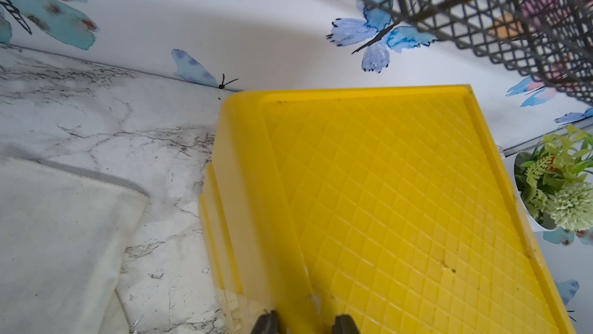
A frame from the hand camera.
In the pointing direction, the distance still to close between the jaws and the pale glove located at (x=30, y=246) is 11 centimetres.
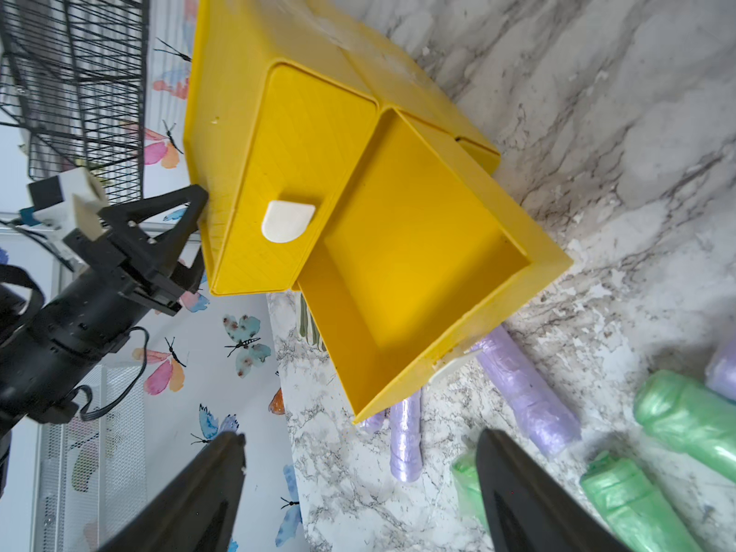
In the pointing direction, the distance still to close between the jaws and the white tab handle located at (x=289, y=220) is 16 centimetres.
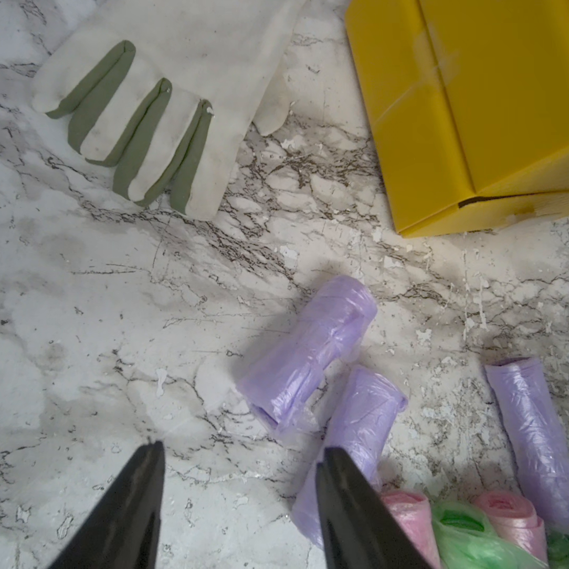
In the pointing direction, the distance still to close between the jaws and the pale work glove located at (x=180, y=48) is 25 centimetres.
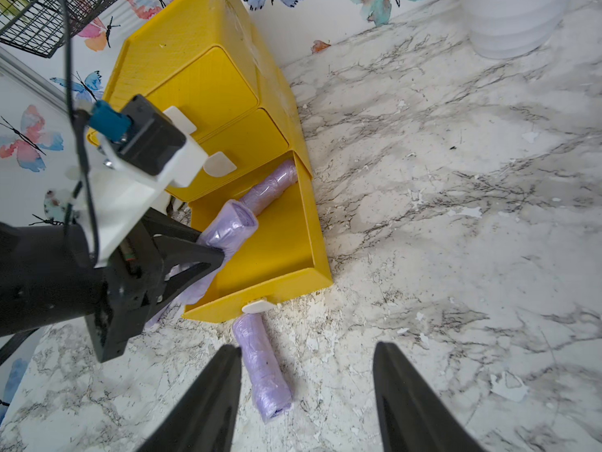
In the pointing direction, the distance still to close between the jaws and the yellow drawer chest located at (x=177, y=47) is 28 centimetres.
